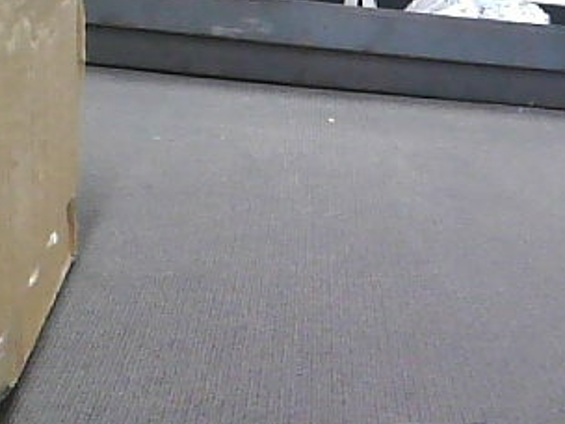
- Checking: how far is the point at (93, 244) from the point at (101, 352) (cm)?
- around 12.4cm
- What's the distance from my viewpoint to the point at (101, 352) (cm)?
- around 43.2cm
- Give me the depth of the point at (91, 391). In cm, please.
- around 40.3cm
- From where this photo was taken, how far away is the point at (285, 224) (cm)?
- around 59.1cm
